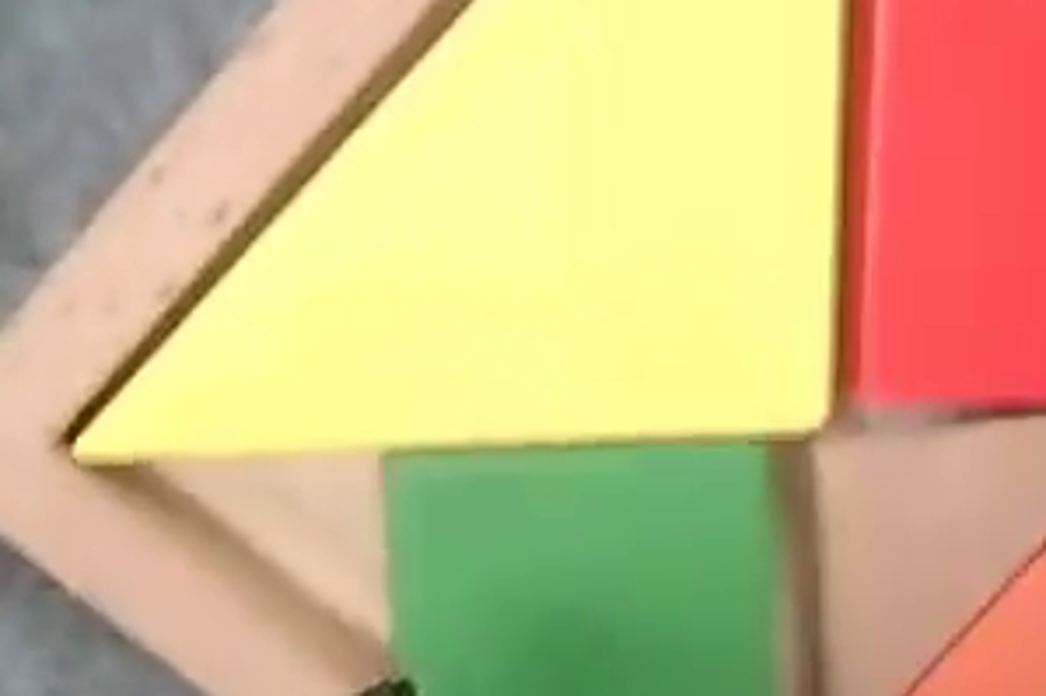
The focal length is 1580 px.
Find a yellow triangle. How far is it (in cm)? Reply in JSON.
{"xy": [568, 239], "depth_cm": 13.9}
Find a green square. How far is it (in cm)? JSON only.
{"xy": [582, 589], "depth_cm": 14.6}
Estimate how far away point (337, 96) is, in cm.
13.5
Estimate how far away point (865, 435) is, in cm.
14.8
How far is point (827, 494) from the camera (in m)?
0.149
